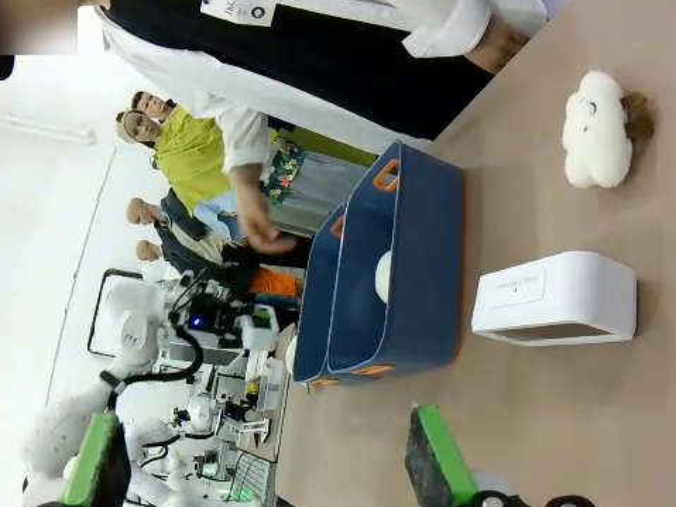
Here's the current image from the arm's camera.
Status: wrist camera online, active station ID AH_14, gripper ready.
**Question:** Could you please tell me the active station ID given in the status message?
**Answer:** The active station ID is AH_14.

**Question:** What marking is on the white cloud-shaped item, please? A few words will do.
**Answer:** A small, simple face

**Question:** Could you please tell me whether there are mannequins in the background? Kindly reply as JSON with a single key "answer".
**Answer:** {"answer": "yes"}

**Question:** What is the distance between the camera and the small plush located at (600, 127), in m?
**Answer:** 0.34 metres

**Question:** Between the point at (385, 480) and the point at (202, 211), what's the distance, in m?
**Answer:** 1.99 metres

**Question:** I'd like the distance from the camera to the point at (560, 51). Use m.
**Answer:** 0.47 metres

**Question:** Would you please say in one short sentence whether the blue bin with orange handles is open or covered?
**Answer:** The blue bin is open at the top.

